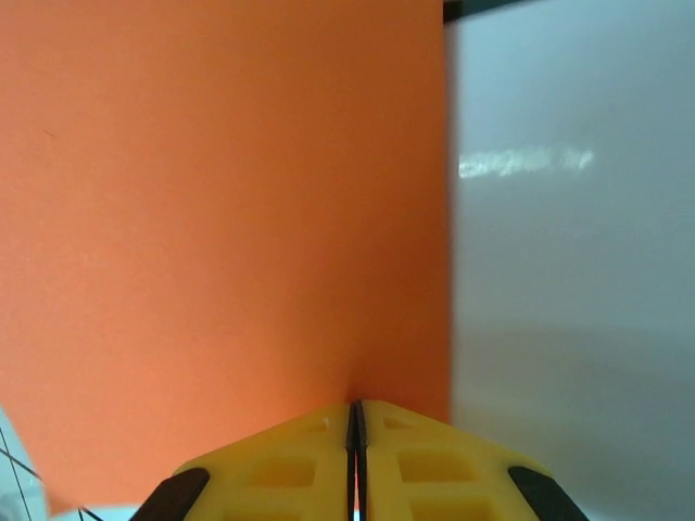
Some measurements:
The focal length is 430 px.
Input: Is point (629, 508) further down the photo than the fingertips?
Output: Yes.
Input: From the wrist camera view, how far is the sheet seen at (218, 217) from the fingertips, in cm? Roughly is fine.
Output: About 6 cm.
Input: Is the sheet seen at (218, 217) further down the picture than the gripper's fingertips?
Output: No.
